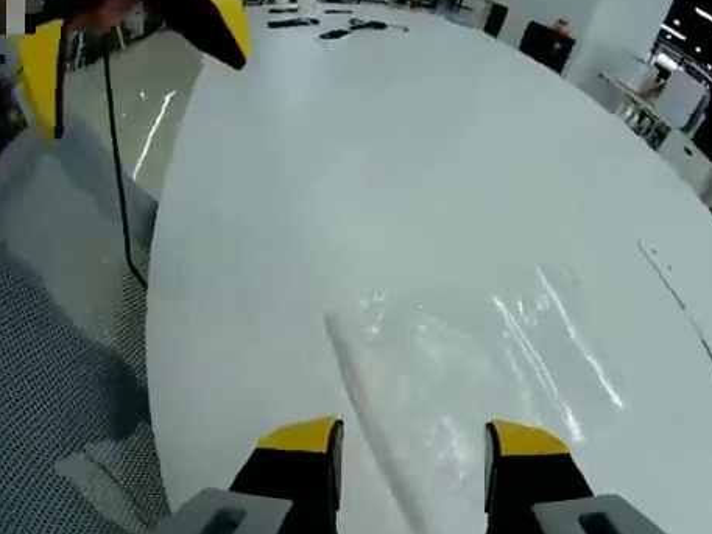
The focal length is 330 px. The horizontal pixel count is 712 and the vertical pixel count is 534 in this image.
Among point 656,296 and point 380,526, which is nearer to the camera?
point 380,526

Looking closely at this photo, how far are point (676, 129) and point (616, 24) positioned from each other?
1.104 m

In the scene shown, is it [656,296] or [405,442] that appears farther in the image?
[656,296]

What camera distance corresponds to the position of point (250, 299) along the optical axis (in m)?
0.241

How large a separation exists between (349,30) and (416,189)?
2.505 ft

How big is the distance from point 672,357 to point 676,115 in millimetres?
2295

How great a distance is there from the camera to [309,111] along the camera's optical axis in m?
0.426

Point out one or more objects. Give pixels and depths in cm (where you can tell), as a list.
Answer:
- clear zip bag (460,375)
- white table (379,145): 38.6 cm

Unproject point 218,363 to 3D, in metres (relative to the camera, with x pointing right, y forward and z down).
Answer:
(-0.097, 0.207, 0.065)

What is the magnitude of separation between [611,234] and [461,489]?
0.376 metres

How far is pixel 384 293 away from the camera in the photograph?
255mm

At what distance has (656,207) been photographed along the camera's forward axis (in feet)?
1.381

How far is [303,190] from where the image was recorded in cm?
32.0

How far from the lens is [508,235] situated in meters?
0.311

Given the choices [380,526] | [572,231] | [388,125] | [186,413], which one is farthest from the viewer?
[388,125]

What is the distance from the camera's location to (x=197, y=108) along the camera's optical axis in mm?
419

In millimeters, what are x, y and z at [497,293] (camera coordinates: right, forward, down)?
(122, 265, 23)

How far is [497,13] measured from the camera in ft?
7.887
